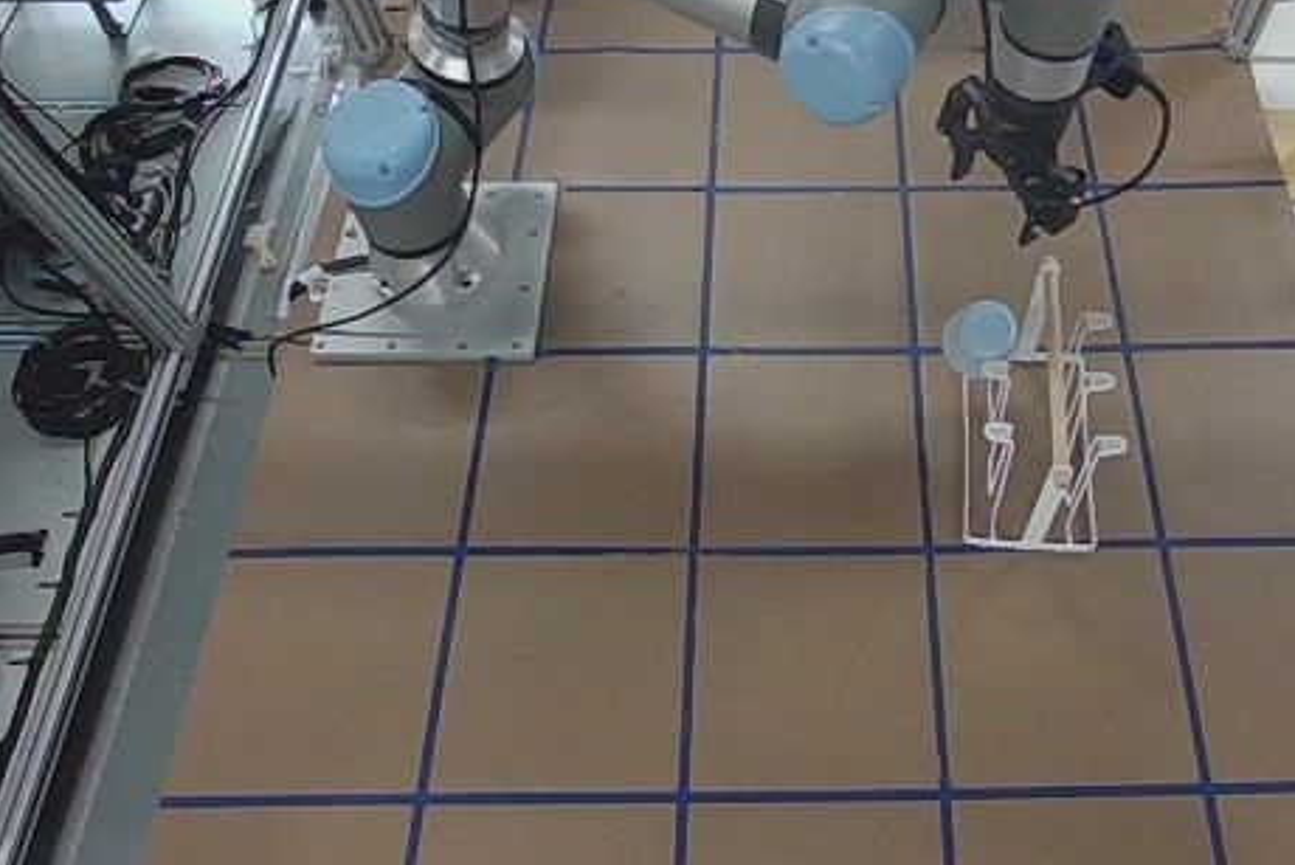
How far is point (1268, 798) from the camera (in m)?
0.938
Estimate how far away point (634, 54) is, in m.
1.408
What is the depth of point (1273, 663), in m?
0.999
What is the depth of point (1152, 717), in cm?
97.6
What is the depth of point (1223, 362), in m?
1.162
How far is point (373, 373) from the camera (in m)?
1.164
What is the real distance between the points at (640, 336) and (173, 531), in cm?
129.0
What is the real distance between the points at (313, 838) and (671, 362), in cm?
57.6
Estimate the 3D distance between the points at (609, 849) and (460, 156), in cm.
69.8
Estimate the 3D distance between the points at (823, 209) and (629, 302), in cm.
26.7
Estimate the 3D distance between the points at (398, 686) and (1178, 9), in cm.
130.8
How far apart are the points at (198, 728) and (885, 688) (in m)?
0.649
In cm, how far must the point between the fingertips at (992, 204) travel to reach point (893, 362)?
26.9
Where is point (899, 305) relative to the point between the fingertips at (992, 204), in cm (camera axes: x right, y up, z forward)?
-6.2, -6.9, 25.7
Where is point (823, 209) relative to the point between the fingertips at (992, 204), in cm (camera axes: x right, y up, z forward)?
-14.9, 5.5, 33.0
